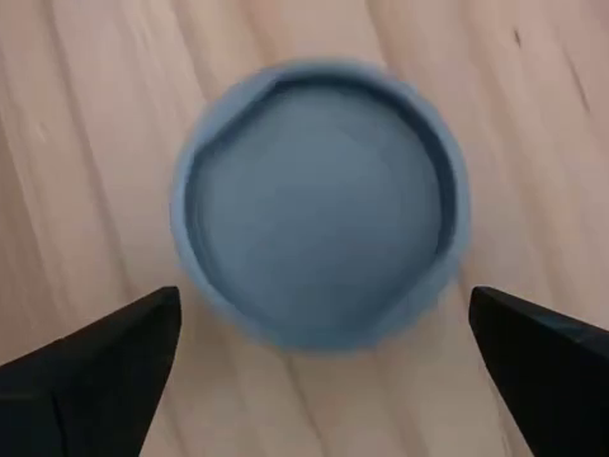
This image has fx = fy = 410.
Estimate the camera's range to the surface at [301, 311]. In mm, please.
105
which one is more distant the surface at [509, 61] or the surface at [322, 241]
surface at [509, 61]
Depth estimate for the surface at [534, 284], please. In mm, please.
141
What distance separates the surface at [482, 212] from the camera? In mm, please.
141
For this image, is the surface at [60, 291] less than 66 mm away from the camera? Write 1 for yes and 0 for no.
0
